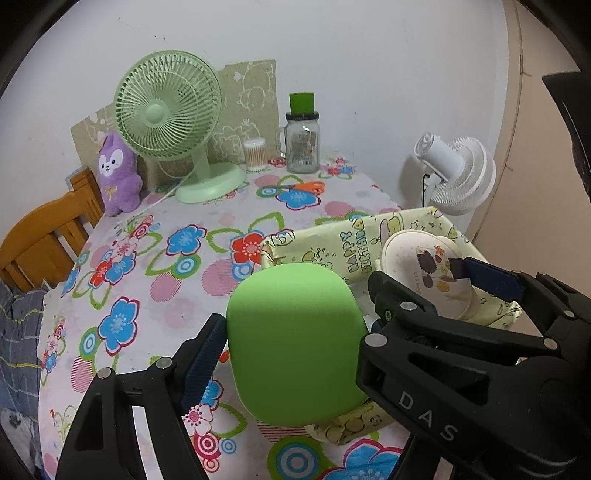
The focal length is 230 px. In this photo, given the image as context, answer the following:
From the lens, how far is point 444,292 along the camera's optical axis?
0.400ft

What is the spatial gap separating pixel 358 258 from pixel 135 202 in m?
0.53

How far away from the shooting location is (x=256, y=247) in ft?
1.08

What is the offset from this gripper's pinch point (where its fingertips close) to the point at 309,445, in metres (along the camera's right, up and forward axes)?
(0.011, -0.129, 0.019)

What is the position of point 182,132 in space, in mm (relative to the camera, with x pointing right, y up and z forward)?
(-193, 211, 302)

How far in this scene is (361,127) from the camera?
58.9cm

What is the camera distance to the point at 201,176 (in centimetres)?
45.6

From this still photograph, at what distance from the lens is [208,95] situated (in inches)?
10.75

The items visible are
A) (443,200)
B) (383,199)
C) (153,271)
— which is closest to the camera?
(153,271)

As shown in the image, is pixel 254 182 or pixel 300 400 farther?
pixel 254 182

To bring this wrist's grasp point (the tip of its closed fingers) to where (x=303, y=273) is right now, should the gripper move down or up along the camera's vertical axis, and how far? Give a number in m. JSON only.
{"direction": "up", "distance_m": 0.026}

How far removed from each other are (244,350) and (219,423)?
13.3 cm

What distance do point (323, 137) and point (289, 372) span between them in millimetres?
640

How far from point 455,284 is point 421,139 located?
2.144 ft

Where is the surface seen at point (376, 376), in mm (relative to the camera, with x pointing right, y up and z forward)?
(27, -40, 67)

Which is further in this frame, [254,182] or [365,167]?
[365,167]

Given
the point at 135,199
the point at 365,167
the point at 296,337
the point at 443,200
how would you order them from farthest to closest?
the point at 365,167, the point at 443,200, the point at 135,199, the point at 296,337

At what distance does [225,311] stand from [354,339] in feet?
0.61

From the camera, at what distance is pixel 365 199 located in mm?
414

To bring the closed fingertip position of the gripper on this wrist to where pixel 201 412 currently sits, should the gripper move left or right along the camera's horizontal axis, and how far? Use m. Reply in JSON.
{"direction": "left", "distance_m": 0.094}

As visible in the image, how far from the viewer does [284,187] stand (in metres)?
0.45

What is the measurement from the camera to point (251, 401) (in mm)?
91

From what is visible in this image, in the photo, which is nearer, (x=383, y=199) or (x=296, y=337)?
(x=296, y=337)

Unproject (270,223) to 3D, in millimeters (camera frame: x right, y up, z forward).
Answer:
(-45, 57, 369)

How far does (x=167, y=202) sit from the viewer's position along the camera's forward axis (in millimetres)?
453

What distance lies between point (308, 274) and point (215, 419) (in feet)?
0.56

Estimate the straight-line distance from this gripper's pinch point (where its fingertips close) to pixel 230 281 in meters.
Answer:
0.18
